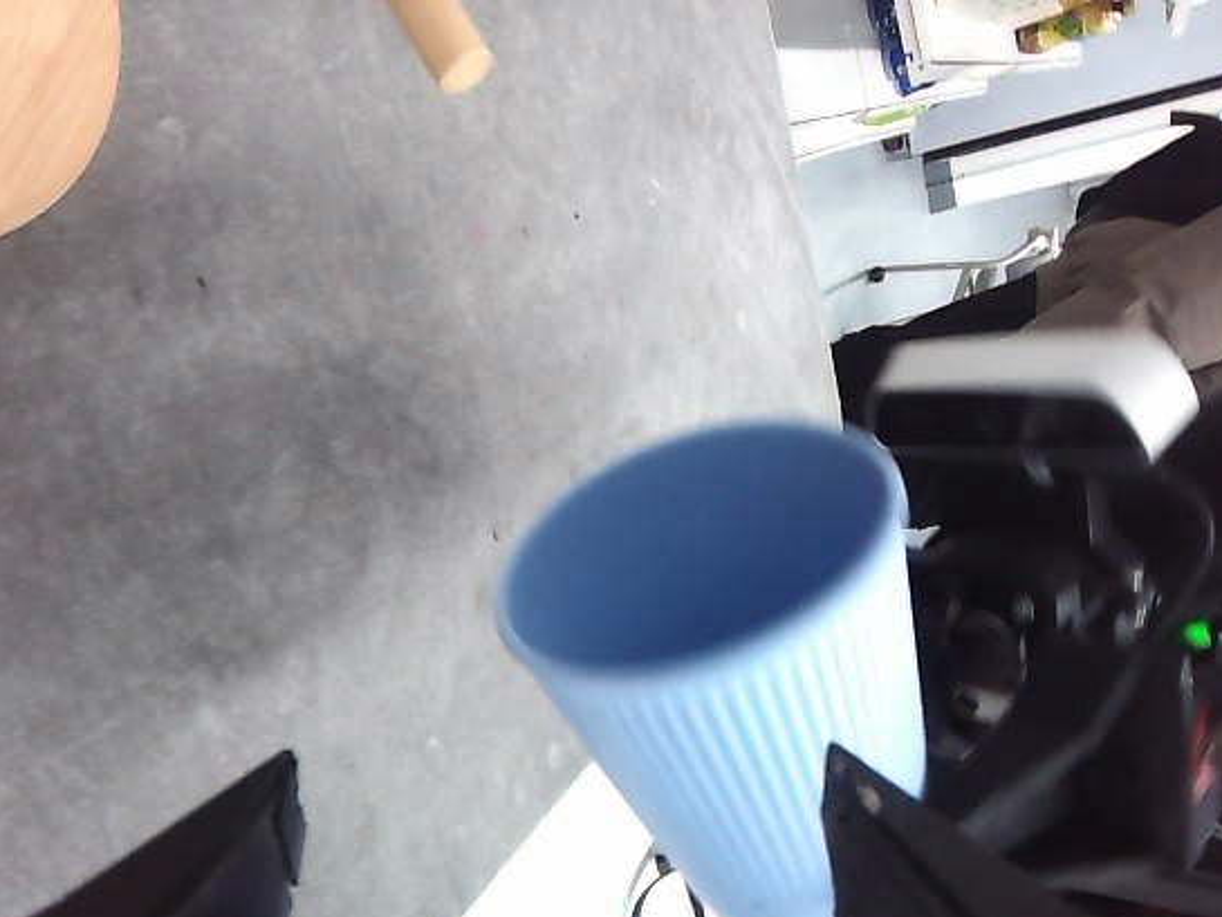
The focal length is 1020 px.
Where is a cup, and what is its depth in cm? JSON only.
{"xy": [725, 673], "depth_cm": 15.0}
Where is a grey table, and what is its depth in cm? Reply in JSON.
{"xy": [263, 449], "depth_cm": 34.0}
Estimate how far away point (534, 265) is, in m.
0.488
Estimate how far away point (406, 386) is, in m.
0.403
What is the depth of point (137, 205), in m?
0.308
